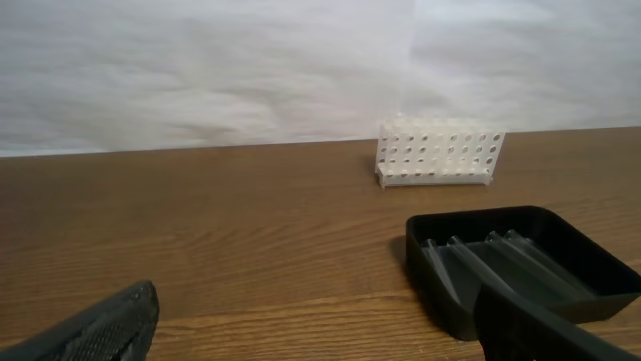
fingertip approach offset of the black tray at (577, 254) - 0.206 m
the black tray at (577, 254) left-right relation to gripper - Right
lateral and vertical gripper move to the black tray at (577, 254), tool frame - Right: 0.271 m, down: 0.144 m
